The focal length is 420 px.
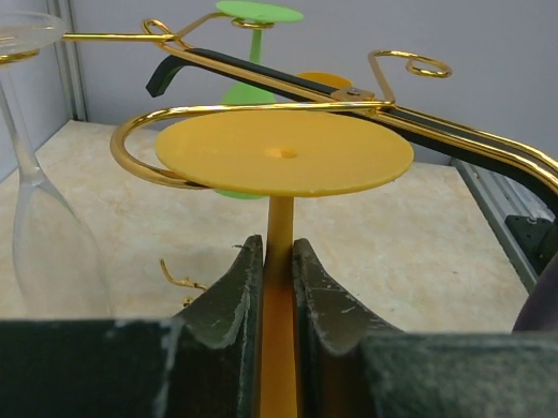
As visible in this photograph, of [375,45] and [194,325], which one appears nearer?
[194,325]

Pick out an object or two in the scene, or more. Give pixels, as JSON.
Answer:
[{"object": "clear glass", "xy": [35, 225]}]

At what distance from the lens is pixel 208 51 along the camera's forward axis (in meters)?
0.25

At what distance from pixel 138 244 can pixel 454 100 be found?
1.944 ft

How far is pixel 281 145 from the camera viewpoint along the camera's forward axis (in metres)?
0.12

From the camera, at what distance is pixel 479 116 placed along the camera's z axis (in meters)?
0.76

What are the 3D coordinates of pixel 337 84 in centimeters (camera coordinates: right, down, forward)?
(8.2, -17.5, 58.0)

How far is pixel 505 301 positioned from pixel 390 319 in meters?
0.15

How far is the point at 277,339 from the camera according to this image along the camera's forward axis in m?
0.13

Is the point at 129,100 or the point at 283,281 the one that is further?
the point at 129,100

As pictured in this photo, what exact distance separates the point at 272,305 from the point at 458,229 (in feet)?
1.78

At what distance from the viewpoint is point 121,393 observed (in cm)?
3.2

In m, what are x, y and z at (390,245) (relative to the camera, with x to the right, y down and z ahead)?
(0.147, 0.049, 0.559)

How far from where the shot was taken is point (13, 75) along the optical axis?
607 mm

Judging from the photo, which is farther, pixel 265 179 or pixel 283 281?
pixel 283 281

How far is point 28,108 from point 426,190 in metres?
0.65

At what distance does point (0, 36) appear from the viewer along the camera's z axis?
19.9 cm

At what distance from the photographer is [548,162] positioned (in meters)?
0.17
